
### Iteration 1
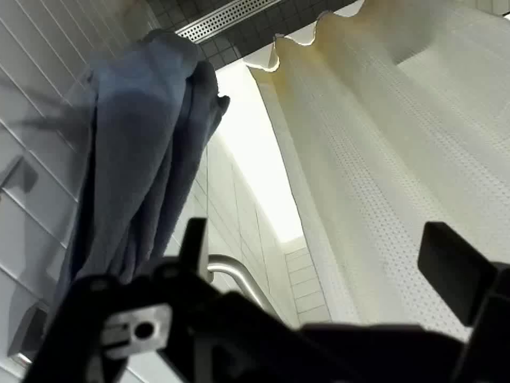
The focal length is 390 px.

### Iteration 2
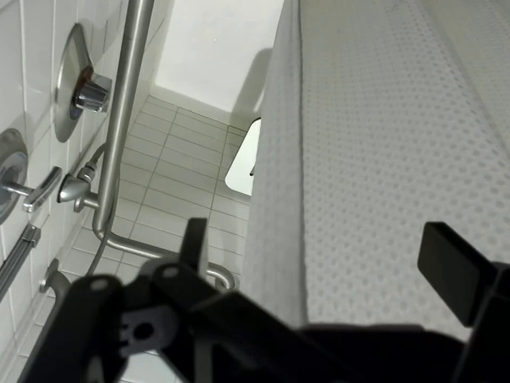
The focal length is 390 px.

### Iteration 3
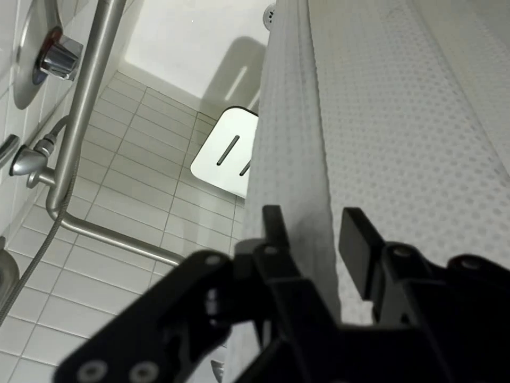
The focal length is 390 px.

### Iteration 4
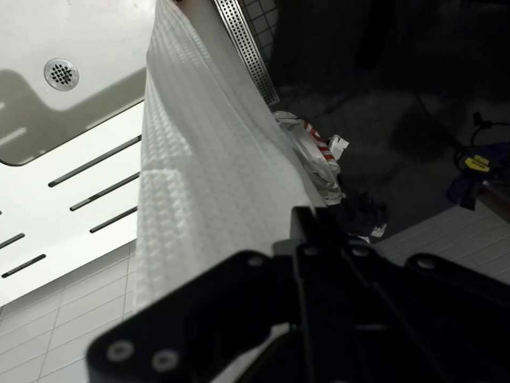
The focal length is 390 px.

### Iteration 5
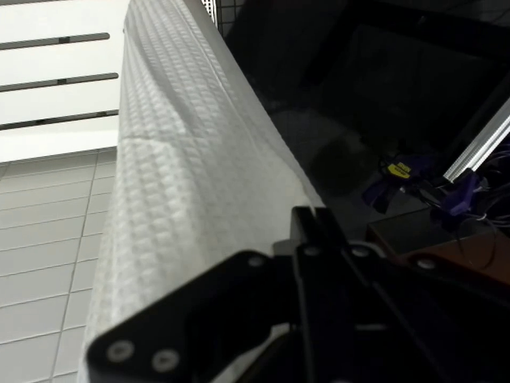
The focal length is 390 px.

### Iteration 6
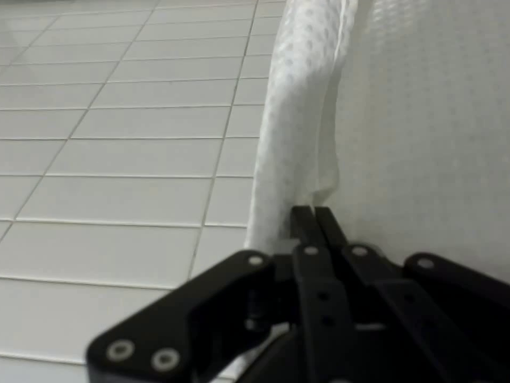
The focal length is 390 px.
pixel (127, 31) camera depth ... 32.6 inches
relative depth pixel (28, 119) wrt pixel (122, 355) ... 21.3 inches
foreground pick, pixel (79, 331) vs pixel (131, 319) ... Pixel (131, 319)
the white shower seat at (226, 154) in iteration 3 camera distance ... 52.4 inches
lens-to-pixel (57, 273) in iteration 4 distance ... 47.9 inches
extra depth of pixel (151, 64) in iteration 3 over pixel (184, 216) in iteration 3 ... 13.0 inches
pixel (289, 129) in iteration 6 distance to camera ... 6.6 inches
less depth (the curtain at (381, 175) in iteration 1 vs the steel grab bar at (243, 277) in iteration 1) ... The curtain
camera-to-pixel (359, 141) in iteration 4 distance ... 69.1 inches
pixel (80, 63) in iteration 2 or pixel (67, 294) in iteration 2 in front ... Pixel (67, 294) in iteration 2
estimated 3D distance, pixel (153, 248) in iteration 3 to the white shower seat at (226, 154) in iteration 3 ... 16.3 inches
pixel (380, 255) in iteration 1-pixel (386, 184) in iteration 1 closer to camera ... Pixel (380, 255) in iteration 1
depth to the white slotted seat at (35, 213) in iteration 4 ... 43.0 inches
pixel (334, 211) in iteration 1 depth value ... 28.3 inches
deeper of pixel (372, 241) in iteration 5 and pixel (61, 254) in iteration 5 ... Pixel (372, 241) in iteration 5
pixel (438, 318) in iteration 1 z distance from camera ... 17.9 inches
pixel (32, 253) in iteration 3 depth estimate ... 37.4 inches
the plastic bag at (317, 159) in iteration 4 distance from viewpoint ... 59.5 inches
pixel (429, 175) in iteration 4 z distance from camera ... 76.7 inches
